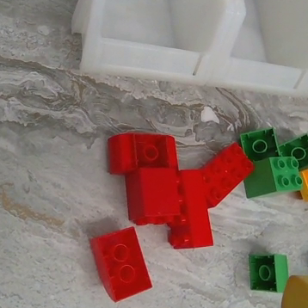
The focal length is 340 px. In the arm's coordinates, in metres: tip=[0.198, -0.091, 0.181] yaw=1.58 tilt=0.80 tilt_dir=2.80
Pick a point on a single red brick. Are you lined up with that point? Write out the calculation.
Single red brick: at (121, 263)
Spot straight below the gripper: (34, 281)
Offset right in the image ~ 0.061 m
Offset up in the image ~ 0.013 m
Image right, in the arm's axes = (cos(yaw), sin(yaw)) = (cos(1.58), sin(1.58)) = (-0.009, 1.000)
Image up, in the arm's axes = (-sin(yaw), cos(yaw)) = (-1.000, -0.009)
Move = offset right * image right + offset up * image up = 0.061 * (-0.009, 1.000) + 0.013 * (-1.000, -0.009) = (-0.014, 0.061) m
Goal = tip + move = (0.198, -0.091) + (-0.014, 0.061) = (0.184, -0.030) m
Distance to move = sqrt((-0.014)**2 + 0.061**2) = 0.063 m
Lined up (within 0.02 m)? 0.063 >= 0.02, so no
